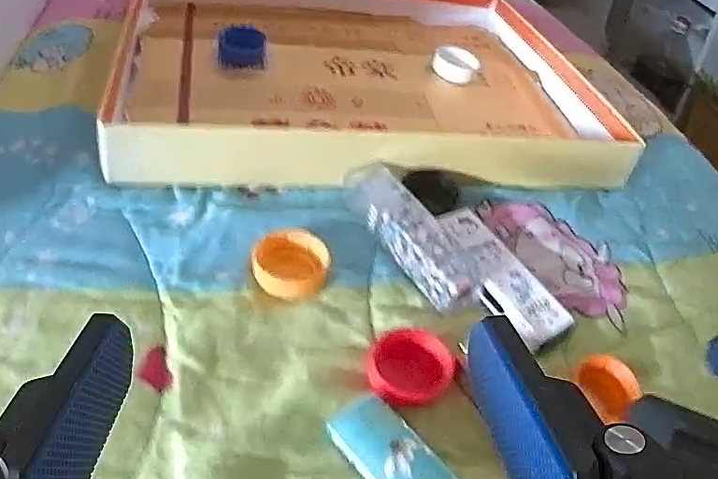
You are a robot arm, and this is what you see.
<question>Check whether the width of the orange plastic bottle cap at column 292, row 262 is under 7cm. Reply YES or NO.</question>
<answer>YES</answer>
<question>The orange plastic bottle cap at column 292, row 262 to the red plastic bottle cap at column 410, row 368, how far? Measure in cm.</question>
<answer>Roughly 6.6cm</answer>
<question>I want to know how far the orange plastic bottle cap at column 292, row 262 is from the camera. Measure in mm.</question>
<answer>Roughly 237mm</answer>
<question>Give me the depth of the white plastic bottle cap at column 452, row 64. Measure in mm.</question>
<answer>Roughly 395mm</answer>
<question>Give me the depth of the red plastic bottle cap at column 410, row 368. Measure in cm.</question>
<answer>Roughly 20.3cm</answer>
